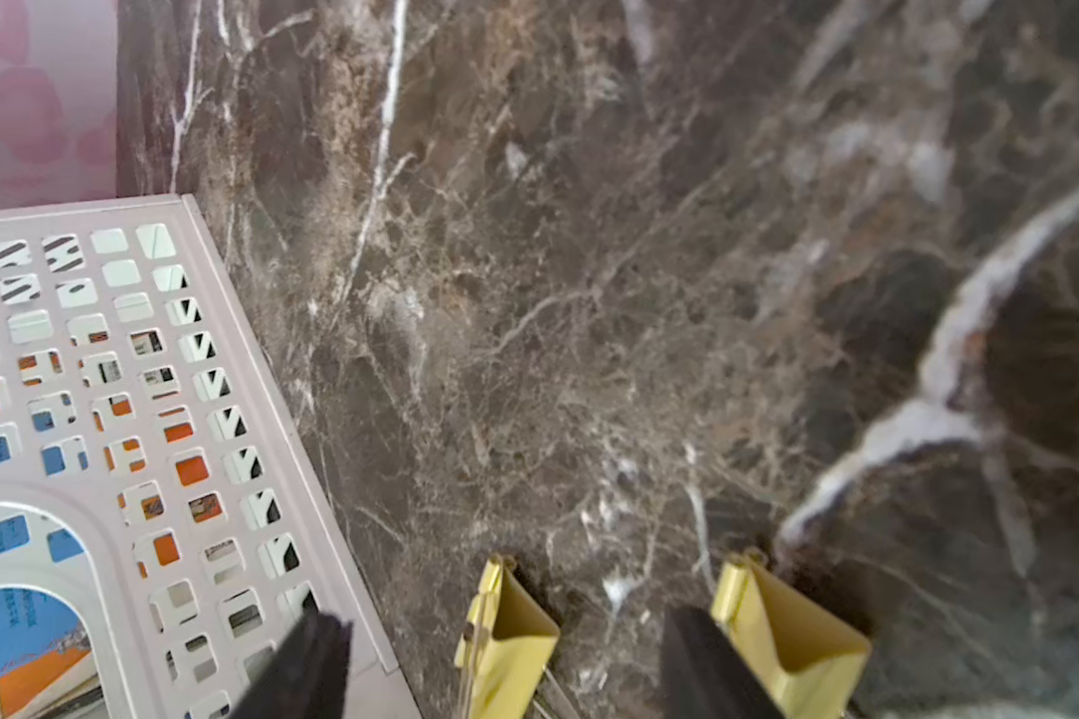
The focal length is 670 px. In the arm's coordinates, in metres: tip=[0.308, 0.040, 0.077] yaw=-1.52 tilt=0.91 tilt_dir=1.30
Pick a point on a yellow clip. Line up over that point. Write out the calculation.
Yellow clip: pixel (795, 643)
Where the gripper would land: (751, 494)
Gap right in the picture: about 0.017 m
Gap up in the picture: about -0.016 m
Picture right, in the arm's axes = (cos(yaw), sin(yaw)) = (cos(-1.52), sin(-1.52)) = (0.051, -0.999)
Picture up, in the arm's axes = (-sin(yaw), cos(yaw)) = (0.999, 0.051)
Move = gap right * picture right + gap up * picture up = 0.017 * (0.051, -0.999) + (-0.016) * (0.999, 0.051) = (-0.015, -0.018) m
New position = tip + move = (0.308, 0.040) + (-0.015, -0.018) = (0.293, 0.022) m
Distance to move = sqrt((-0.015)^2 + (-0.018)^2) = 0.023 m
Already lined up (within 0.02 m)? 0.023 >= 0.02, so no
